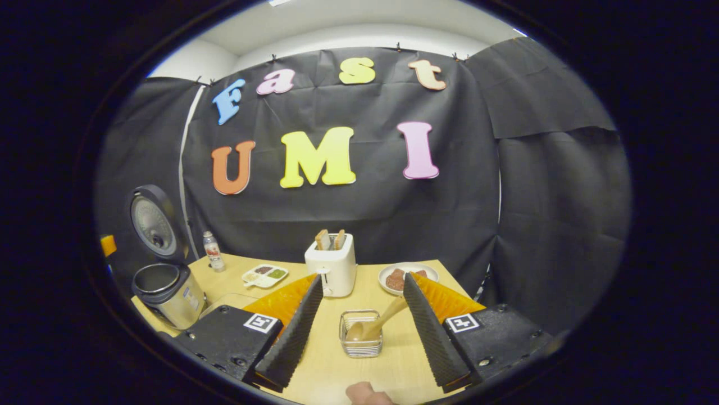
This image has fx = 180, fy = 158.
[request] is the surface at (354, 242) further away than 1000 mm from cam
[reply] No
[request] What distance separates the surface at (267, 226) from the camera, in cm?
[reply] Roughly 80.8 cm from the viewpoint.
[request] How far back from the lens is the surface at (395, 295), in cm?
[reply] 48.3 cm or so.
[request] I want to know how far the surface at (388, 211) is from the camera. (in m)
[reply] Maybe 0.786 m.
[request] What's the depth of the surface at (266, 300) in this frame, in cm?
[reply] It's roughly 9.2 cm from the lens.
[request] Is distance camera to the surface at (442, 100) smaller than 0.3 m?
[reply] No
